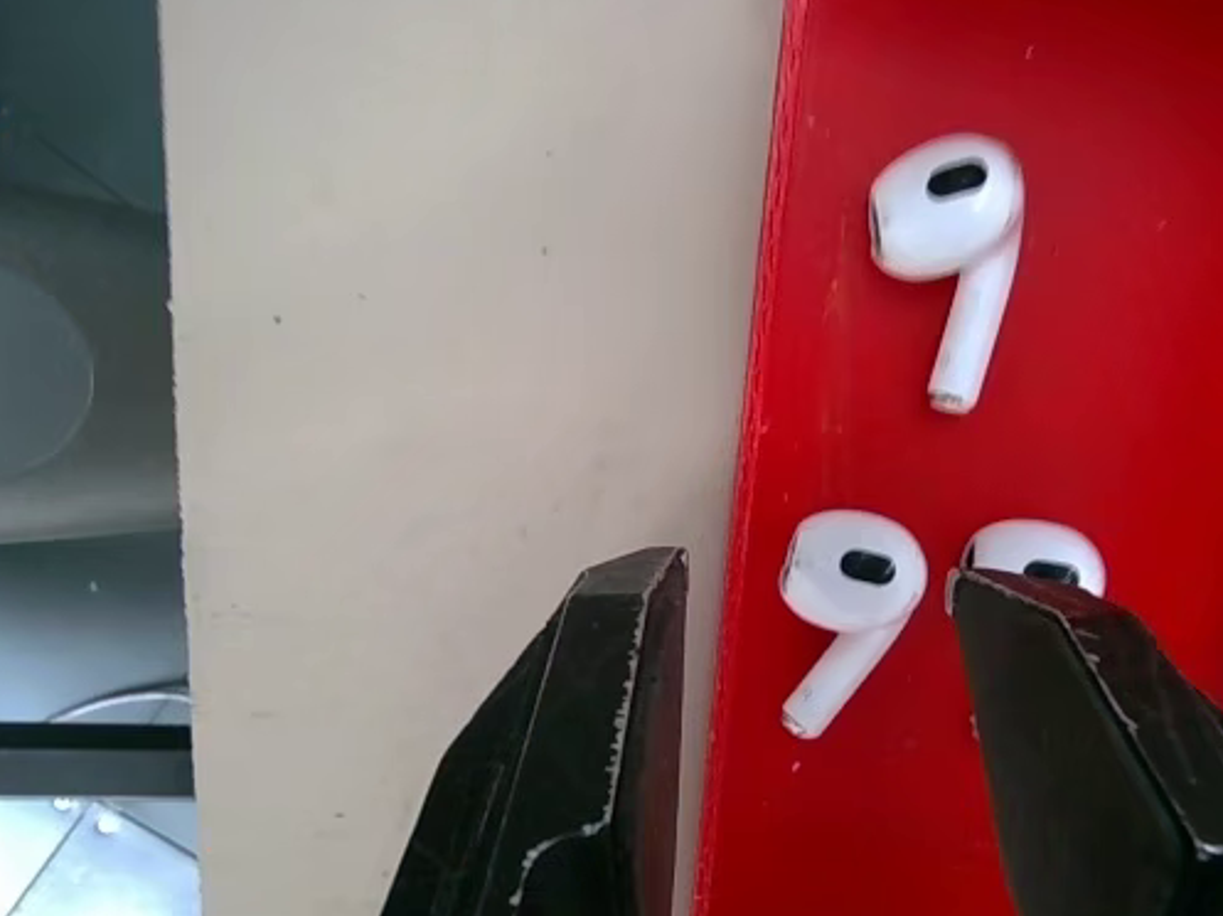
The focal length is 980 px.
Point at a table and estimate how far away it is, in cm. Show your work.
Pixel: (446, 313)
Endpoints: (185, 531), (724, 531)
Apparent size = 724 - 185 = 539 px
True size ≈ 6.7 cm
Depth = focal length * true size / apparent size = 980 * 6.7 / 539 = 12.2 cm
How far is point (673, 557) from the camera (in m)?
0.111
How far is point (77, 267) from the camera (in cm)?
22.2
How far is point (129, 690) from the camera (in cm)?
70.9
